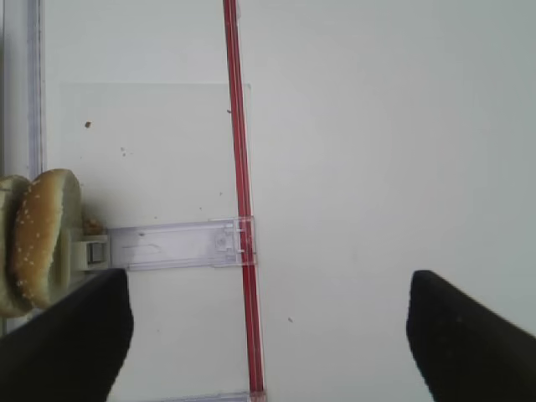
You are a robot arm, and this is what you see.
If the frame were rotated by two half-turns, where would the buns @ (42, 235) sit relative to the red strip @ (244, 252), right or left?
left
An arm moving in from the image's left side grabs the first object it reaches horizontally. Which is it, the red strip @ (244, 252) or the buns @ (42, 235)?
the buns
